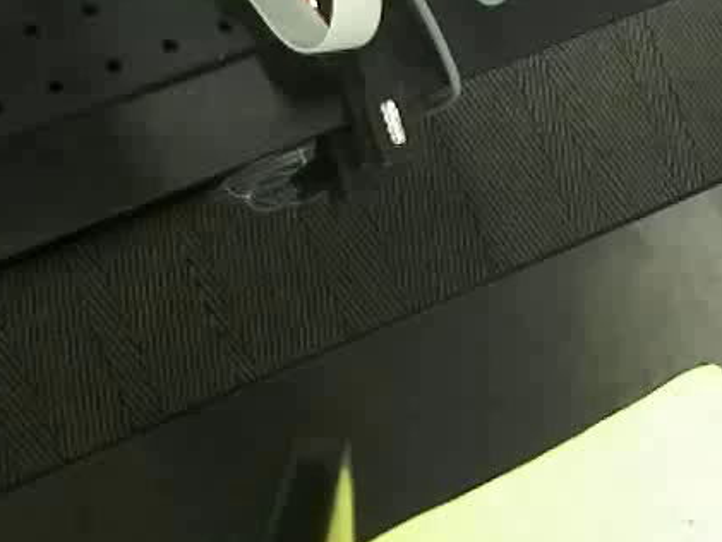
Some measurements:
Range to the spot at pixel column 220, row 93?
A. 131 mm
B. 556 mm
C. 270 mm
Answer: B.
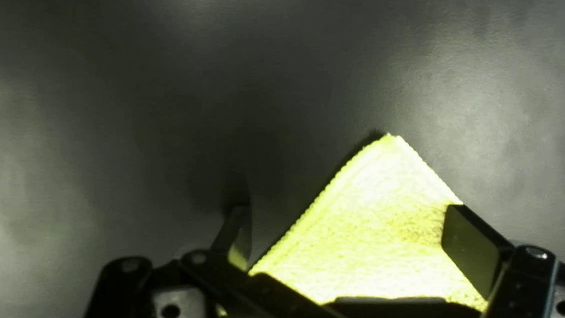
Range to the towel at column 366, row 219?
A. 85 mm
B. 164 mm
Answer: B.
